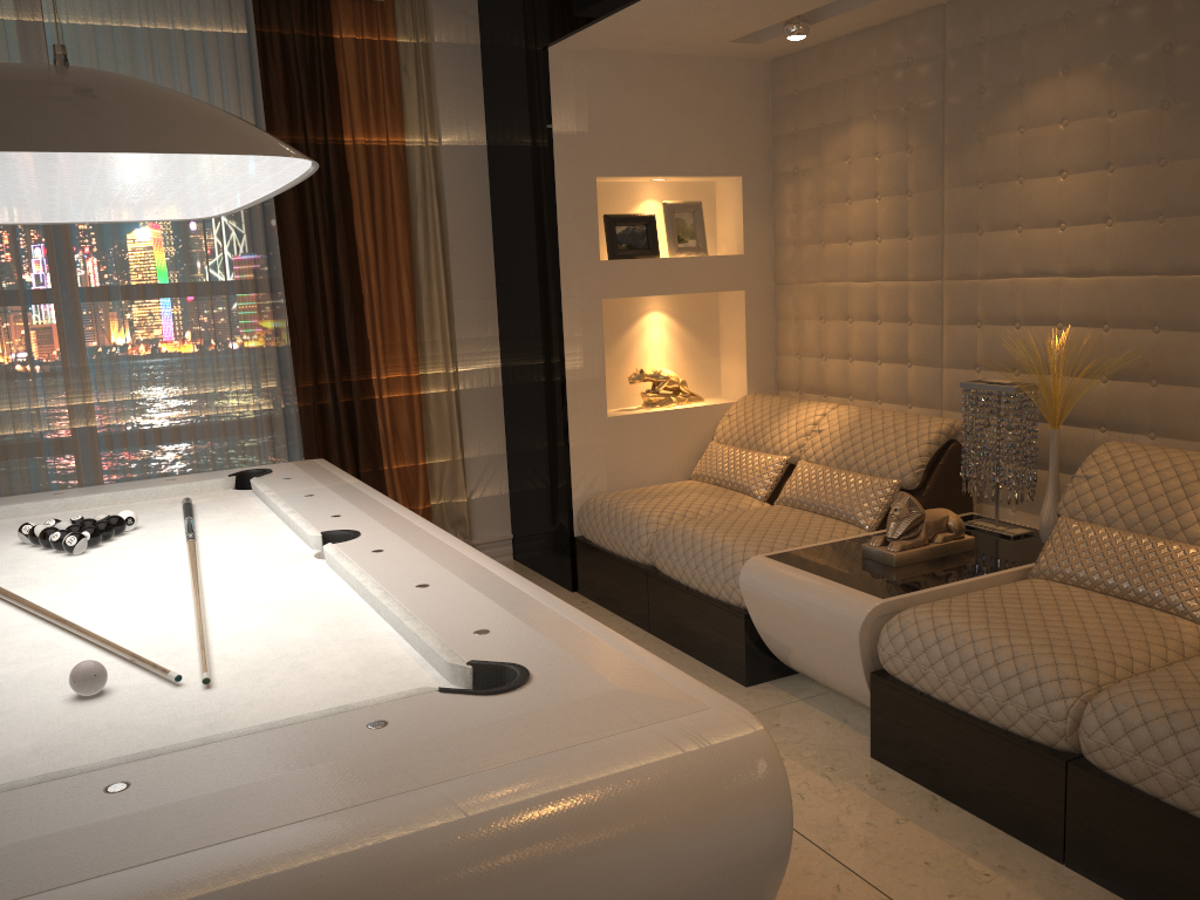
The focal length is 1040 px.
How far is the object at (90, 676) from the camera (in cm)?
168.4
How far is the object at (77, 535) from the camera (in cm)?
276.6
